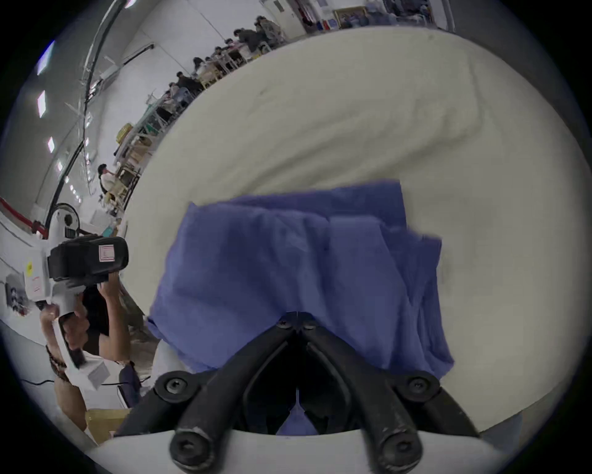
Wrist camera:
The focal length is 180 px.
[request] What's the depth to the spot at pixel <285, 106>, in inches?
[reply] 9.9 in
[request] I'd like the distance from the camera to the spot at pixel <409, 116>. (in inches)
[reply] 5.7 in
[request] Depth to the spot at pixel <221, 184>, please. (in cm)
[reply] 24.0 cm
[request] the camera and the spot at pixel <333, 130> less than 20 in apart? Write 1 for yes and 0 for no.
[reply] 1
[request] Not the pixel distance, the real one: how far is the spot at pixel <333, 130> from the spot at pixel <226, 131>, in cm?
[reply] 25.9 cm
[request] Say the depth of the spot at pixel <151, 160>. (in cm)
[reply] 75.7 cm
